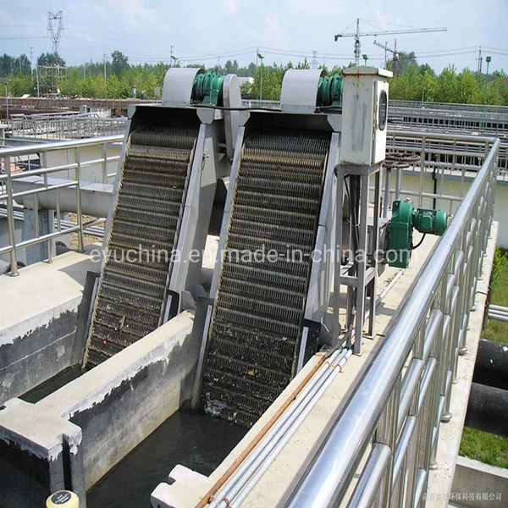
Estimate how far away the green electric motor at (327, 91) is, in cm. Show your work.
Edge pixels: (335, 73), (335, 108)
Actual size ≈ 34.8 cm
Apparent size = 108 - 73 = 35 px
Focal length ≈ 550 px
Depth = focal length * actual size / apparent size = 550 * 34.8 / 35 = 546.9 cm
